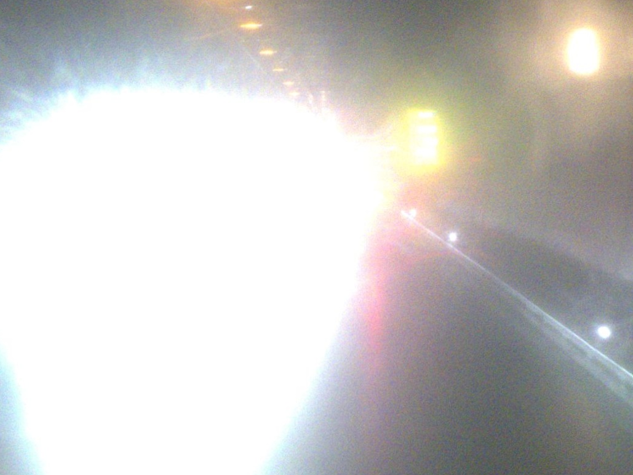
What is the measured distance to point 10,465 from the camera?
35.9 feet

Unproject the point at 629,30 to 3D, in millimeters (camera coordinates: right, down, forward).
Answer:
(3888, -2553, 26040)

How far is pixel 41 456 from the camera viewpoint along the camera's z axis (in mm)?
11050

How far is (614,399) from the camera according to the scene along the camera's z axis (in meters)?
13.9

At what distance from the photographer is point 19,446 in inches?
448

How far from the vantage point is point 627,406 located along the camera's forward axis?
13996 mm

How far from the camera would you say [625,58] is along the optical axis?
25994 mm

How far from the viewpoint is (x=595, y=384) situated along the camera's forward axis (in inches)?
595

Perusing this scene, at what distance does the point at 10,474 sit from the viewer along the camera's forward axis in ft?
34.1

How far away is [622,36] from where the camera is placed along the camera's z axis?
26.0 m
